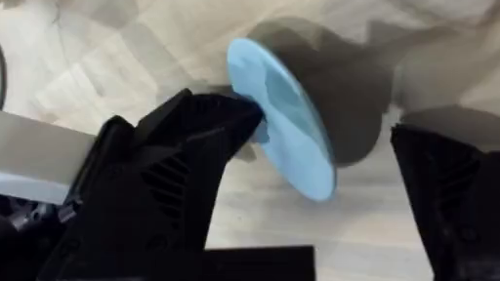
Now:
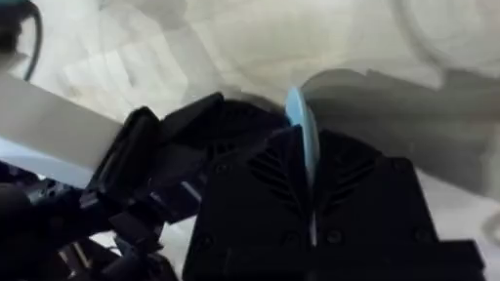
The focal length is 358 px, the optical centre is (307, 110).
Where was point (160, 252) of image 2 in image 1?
hidden
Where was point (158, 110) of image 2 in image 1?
[130, 116]
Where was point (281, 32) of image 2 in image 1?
[217, 2]
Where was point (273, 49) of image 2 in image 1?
[214, 21]
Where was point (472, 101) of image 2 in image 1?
[401, 25]
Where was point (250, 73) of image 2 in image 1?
[200, 52]
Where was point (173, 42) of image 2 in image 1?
[124, 40]
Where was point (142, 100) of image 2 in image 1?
[112, 108]
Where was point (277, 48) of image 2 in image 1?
[218, 19]
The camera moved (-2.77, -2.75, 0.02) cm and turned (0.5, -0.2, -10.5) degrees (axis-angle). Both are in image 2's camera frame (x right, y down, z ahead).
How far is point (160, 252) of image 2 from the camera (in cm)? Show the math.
Match in image 1: hidden, so can't triangulate
Depth by eye ≈ 59.1 cm
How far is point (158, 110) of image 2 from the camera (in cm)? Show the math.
Match in image 1: (130, 116)
Lens distortion: small
With the camera's turn undone = (130, 116) rotated by (-0.5, 0.2, 10.5) degrees = (133, 87)
Disparity in x = 133 - 158 = -25 px
Pixels from centre = 133 - 307 = -174 px
Depth = (focal length * move right - pixels from centre * move ahead) / disparity = (358 * (-2.77) - (-174) * 0.02) / (-25) = (-991.66 - (-3.48)) / (-25) = -988.18 / (-25) = 39.5 cm
